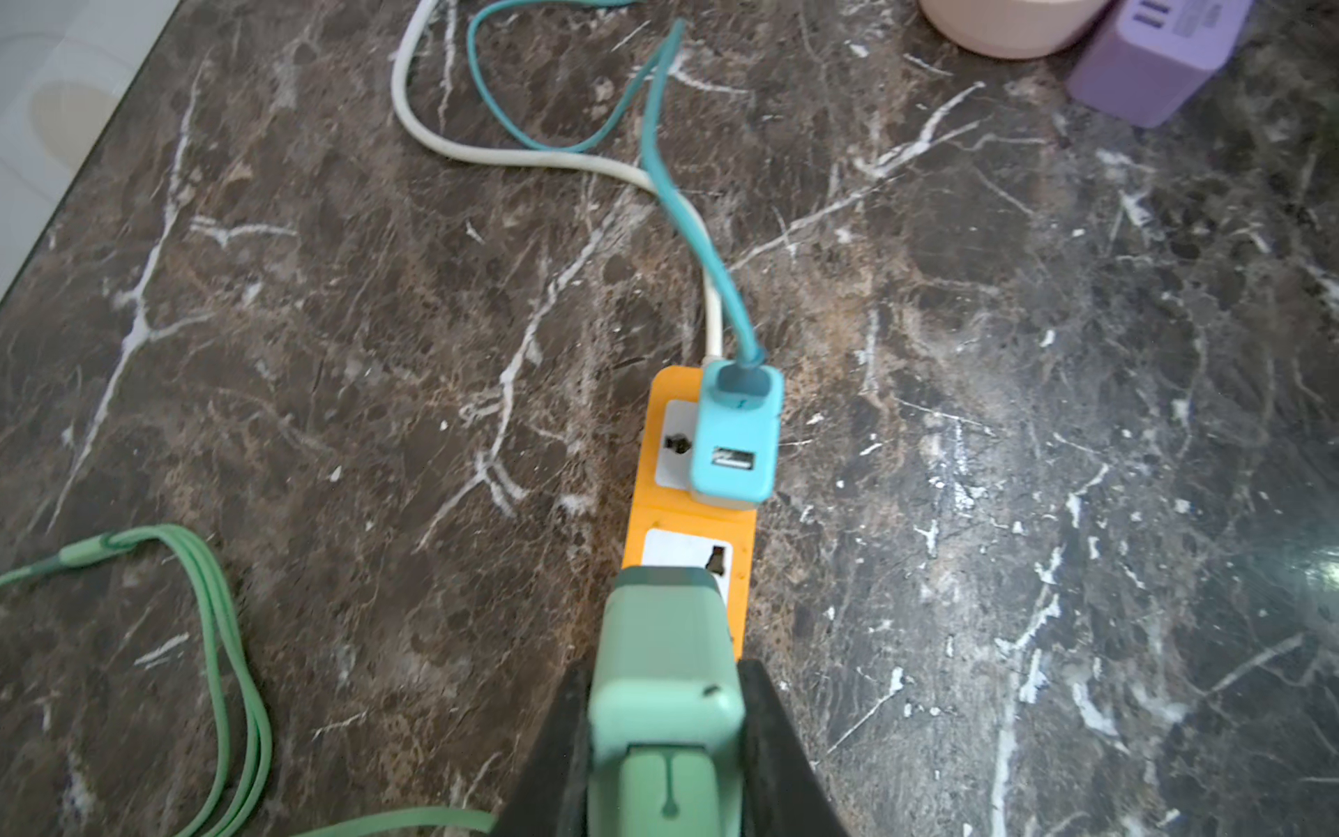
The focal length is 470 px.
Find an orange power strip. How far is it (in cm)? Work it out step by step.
Pixel: (681, 533)
Edges: (633, 503), (756, 518)
Size in the image = √((756 − 633)² + (518 − 503)²) = 124 px
Actual size ≈ 4.8 cm
Depth = focal length × actual size / size in the image = 470 × 4.8 / 124 = 18.2 cm
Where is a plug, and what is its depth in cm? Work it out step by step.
Pixel: (736, 440)
Edges: (695, 430), (778, 441)
Size in the image = √((778 − 695)² + (441 − 430)²) = 84 px
Actual size ≈ 2.5 cm
Depth = focal length × actual size / size in the image = 470 × 2.5 / 84 = 14.0 cm
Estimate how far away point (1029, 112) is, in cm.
24.8
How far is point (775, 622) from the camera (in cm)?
19.9
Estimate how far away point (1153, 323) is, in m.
0.22
